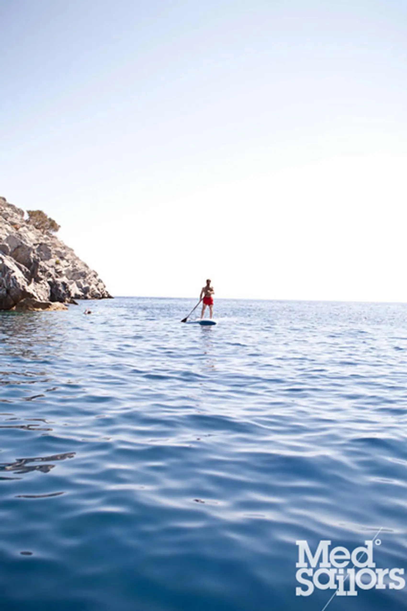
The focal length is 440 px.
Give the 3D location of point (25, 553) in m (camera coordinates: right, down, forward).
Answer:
(-1.29, 1.79, 3.17)

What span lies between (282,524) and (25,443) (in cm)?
347

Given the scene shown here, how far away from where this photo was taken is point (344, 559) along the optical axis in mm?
3277

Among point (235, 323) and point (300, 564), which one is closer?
point (300, 564)

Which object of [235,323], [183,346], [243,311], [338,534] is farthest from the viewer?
[243,311]

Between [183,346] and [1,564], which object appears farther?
[183,346]

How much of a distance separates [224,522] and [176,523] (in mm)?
410

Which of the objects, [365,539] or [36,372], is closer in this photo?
[365,539]

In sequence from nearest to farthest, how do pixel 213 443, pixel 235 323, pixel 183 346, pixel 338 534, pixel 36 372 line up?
pixel 338 534 → pixel 213 443 → pixel 36 372 → pixel 183 346 → pixel 235 323

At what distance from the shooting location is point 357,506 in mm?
4105

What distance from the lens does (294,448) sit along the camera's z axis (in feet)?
18.7

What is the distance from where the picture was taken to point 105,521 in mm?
3701

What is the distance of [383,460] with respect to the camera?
536 cm

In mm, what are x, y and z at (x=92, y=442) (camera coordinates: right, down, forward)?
(-1468, 1799, 5789)

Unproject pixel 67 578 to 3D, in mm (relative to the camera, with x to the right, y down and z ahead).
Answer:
(-907, 1821, 2934)

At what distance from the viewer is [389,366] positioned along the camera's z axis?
44.8ft

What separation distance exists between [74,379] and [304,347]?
11.2m

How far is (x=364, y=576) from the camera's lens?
3094 mm

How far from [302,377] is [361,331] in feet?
70.7

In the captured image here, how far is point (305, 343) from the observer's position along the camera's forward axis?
66.8 feet

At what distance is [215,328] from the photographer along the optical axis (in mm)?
27172

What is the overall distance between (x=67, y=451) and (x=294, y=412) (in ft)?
12.9

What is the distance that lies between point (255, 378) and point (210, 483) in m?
6.23
